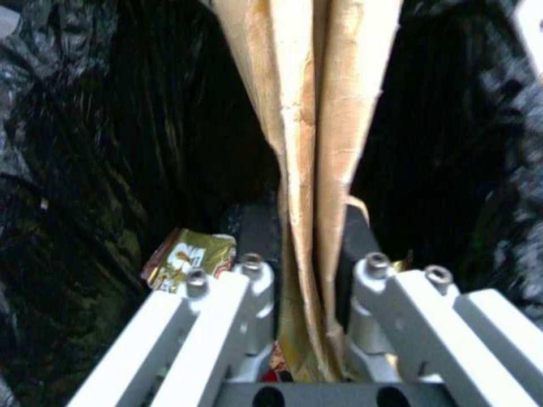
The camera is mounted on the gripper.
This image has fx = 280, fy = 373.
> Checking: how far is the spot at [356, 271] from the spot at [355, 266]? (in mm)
Around 3 millimetres.
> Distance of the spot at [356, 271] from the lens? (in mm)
Approximately 83 millimetres.
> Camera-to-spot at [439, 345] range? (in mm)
I'd say 56 millimetres.
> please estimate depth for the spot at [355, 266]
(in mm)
86 millimetres, roughly.
